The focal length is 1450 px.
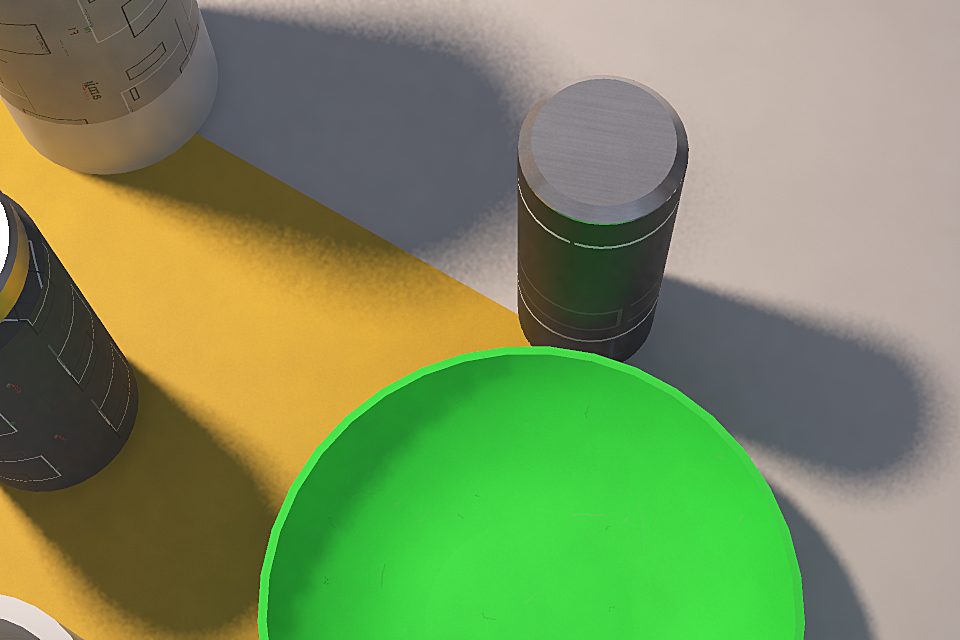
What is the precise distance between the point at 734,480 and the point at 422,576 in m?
0.118

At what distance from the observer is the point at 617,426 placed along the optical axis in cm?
52.7

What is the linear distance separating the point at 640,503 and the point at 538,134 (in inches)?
6.06

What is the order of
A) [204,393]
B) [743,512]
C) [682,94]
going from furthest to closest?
1. [682,94]
2. [204,393]
3. [743,512]

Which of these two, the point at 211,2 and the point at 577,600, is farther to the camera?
the point at 211,2

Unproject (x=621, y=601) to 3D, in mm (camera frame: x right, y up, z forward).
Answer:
(51, -101, 521)

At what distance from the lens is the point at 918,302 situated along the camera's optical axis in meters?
0.570

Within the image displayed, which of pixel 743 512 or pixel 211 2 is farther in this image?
pixel 211 2

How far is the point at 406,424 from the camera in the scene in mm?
524

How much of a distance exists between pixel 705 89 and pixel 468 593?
0.776ft

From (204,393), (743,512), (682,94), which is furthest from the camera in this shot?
(682,94)

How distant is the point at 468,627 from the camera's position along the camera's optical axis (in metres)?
0.518

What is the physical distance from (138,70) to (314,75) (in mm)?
93

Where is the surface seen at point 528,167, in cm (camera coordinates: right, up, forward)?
(1.5, 4.7, 44.6)

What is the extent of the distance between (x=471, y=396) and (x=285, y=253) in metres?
0.109

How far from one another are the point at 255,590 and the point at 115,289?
0.137 m

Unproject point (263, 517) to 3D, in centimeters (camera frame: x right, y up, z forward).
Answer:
(-8.1, -7.4, 54.0)

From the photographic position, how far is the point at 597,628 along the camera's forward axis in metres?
0.517

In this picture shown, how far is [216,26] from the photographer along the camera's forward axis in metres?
0.629

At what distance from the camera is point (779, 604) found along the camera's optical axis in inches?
19.20

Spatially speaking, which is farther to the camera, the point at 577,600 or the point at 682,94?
the point at 682,94

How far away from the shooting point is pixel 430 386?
51.9 cm

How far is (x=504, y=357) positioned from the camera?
1.698ft
